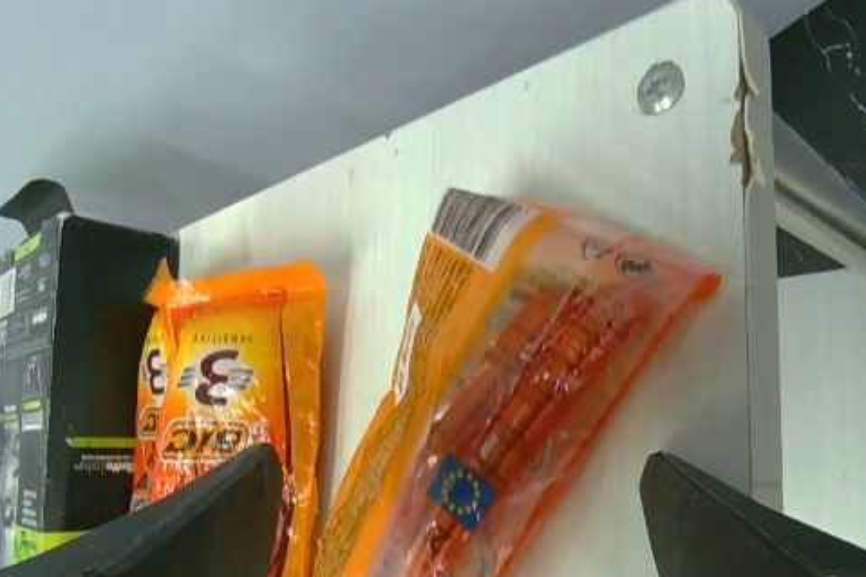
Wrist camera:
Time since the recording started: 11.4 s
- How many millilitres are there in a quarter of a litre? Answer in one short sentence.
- A quarter of a litre is 250 millilitres.
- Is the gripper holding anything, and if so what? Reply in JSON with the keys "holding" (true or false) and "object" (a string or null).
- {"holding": false, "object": null}
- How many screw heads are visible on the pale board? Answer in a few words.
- Just one screw head.
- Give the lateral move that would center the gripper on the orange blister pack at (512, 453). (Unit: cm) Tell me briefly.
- 1.3 centimeters right or so.
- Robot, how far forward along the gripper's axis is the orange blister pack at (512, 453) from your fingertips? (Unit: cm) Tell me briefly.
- Approx. 0.6 centimeters.
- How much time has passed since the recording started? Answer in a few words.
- 11.4 seconds
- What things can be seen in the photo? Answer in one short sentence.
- There are orange packs of razors, a black and green box, a pale shelf with a screw in it, and two dark gripper fingers.
